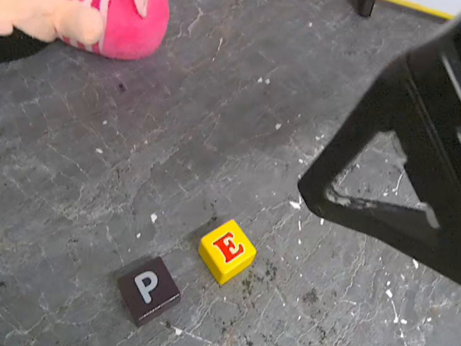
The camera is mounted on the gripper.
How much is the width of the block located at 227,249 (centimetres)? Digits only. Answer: 3.2
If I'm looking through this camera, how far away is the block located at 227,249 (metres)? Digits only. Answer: 0.291
